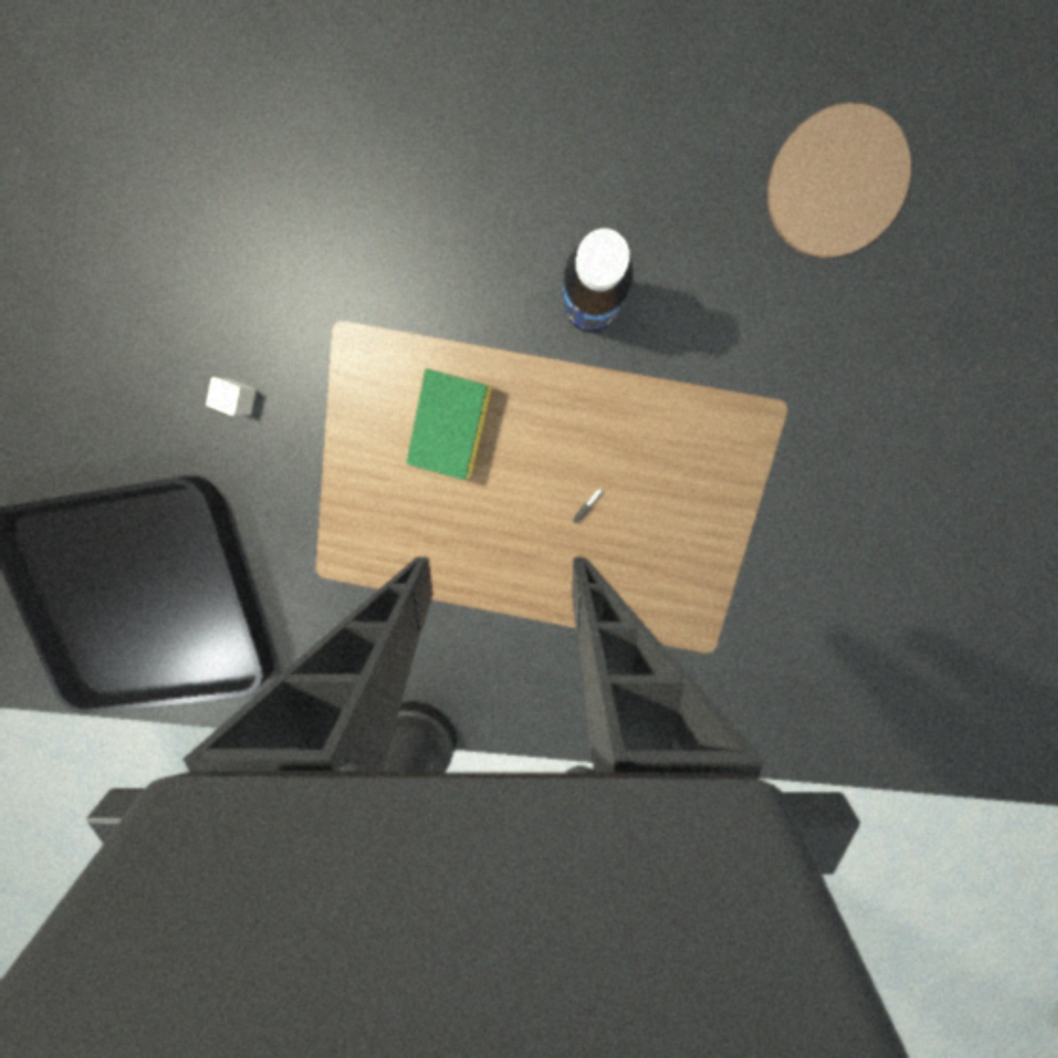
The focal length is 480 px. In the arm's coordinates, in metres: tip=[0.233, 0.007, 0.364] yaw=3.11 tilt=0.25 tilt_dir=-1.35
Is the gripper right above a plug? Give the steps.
Plug: pixel (586, 507)
Going straight down, the gripper lands at: (544, 466)
Error right in the picture: about 0.040 m
Error up in the picture: about -0.037 m
Picture right, in the arm's axes = (cos(yaw), sin(yaw)) = (cos(3.11), sin(3.11)) = (-1.000, 0.032)
Picture up, in the arm's axes = (-sin(yaw), cos(yaw)) = (-0.032, -1.000)
Move = error right * picture right + error up * picture up = 0.040 * (-1.000, 0.032) + (-0.037) * (-0.032, -1.000) = (-0.039, 0.038) m
Goal = tip + move = (0.233, 0.007) + (-0.039, 0.038) = (0.194, 0.045) m
Length of the move = sqrt((-0.039)^2 + 0.038^2) = 0.054 m
Lined up (within 0.02 m)? 0.054 >= 0.02, so no
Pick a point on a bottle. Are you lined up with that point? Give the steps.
Bottle: pixel (597, 274)
Going straight down, the gripper lands at: (544, 466)
Error right in the picture: about 0.038 m
Error up in the picture: about 0.129 m
Picture right, in the arm's axes = (cos(yaw), sin(yaw)) = (cos(3.11), sin(3.11)) = (-1.000, 0.032)
Picture up, in the arm's axes = (-sin(yaw), cos(yaw)) = (-0.032, -1.000)
Move = error right * picture right + error up * picture up = 0.038 * (-1.000, 0.032) + 0.129 * (-0.032, -1.000) = (-0.042, -0.128) m
Goal = tip + move = (0.233, 0.007) + (-0.042, -0.128) = (0.191, -0.121) m
Length of the move = sqrt((-0.042)^2 + (-0.128)^2) = 0.135 m
Lined up (within 0.02 m)? 0.135 >= 0.02, so no
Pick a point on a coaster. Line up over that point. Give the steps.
Coaster: pixel (839, 180)
Going straight down, the gripper lands at: (544, 466)
Error right in the picture: about 0.228 m
Error up in the picture: about 0.222 m
Picture right, in the arm's axes = (cos(yaw), sin(yaw)) = (cos(3.11), sin(3.11)) = (-1.000, 0.032)
Picture up, in the arm's axes = (-sin(yaw), cos(yaw)) = (-0.032, -1.000)
Move = error right * picture right + error up * picture up = 0.228 * (-1.000, 0.032) + 0.222 * (-0.032, -1.000) = (-0.235, -0.215) m
Goal = tip + move = (0.233, 0.007) + (-0.235, -0.215) = (-0.002, -0.208) m
Length of the move = sqrt((-0.235)^2 + (-0.215)^2) = 0.319 m
Already lined up (within 0.02 m)? 0.319 >= 0.02, so no
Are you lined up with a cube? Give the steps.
Cube: pixel (231, 397)
Going straight down, the gripper lands at: (544, 466)
Error right in the picture: about -0.277 m
Error up in the picture: about 0.062 m
Picture right, in the arm's axes = (cos(yaw), sin(yaw)) = (cos(3.11), sin(3.11)) = (-1.000, 0.032)
Picture up, in the arm's axes = (-sin(yaw), cos(yaw)) = (-0.032, -1.000)
Move = error right * picture right + error up * picture up = -0.277 * (-1.000, 0.032) + 0.062 * (-0.032, -1.000) = (0.275, -0.071) m
Goal = tip + move = (0.233, 0.007) + (0.275, -0.071) = (0.508, -0.064) m
Length of the move = sqrt(0.275^2 + (-0.071)^2) = 0.284 m
Lined up (within 0.02 m)? 0.284 >= 0.02, so no
